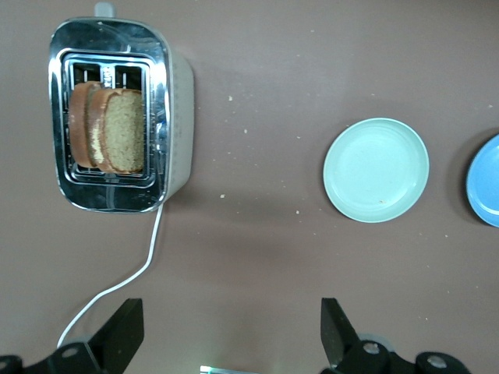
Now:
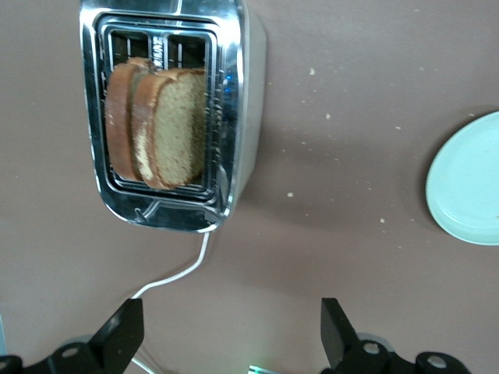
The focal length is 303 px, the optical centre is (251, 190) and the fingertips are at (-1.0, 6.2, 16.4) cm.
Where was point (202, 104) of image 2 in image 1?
[142, 115]
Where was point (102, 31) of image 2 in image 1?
[66, 63]
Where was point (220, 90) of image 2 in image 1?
[153, 102]
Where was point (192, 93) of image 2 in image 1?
[133, 105]
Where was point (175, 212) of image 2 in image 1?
[121, 196]
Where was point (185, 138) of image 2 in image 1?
[129, 138]
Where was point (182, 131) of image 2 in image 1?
[127, 131]
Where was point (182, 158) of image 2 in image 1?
[127, 152]
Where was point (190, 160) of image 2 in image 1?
[134, 155]
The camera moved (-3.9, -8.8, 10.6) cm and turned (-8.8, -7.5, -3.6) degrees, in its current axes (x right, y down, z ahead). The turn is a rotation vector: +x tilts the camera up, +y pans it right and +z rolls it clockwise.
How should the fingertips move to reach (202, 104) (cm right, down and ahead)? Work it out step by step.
Match in image 1: (142, 115)
Lens distortion: small
With the camera's turn undone = (142, 115) rotated by (8.8, 7.5, 3.6) degrees = (187, 61)
Disparity in y = 61 - 104 = -43 px
Pixels from centre = 61 - 190 = -129 px
Depth = (focal length · move down - pixels from centre · move ahead) / disparity = (303 · (-8.8) - (-129) · 10.6) / (-43) = (-2666.4 - (-1367.4)) / (-43) = -1299 / (-43) = 30.2 cm
Right of the camera = (x - centre x) · depth / focal length = (202 - 251) · 30.2 / 303 = -4.9 cm
Down from the camera = (y - centre y) · depth / focal length = (104 - 190) · 30.2 / 303 = -8.6 cm
From the fingertips = (right, down, depth) - fingertips = (-4.9, -8.6, 30.2) - (-1.0, 6.2, 16.4) = (-3.9, -14.8, 13.8) cm
Would closing now pinch that exact spot? no
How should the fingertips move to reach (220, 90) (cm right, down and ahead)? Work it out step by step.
Match in image 1: (153, 102)
Lens distortion: small
With the camera's turn undone = (153, 102) rotated by (8.8, 7.5, 3.6) degrees = (198, 48)
Disparity in y = 48 - 90 = -42 px
Pixels from centre = 48 - 190 = -142 px
Depth = (focal length · move down - pixels from centre · move ahead) / disparity = (303 · (-8.8) - (-142) · 10.6) / (-42) = (-2666.4 - (-1505.2)) / (-42) = -1161.2 / (-42) = 27.6 cm
Right of the camera = (x - centre x) · depth / focal length = (220 - 251) · 27.6 / 303 = -2.8 cm
Down from the camera = (y - centre y) · depth / focal length = (90 - 190) · 27.6 / 303 = -9.1 cm
From the fingertips = (right, down, depth) - fingertips = (-2.8, -9.1, 27.6) - (-1.0, 6.2, 16.4) = (-1.8, -15.3, 11.2) cm
Would closing now pinch that exact spot? no
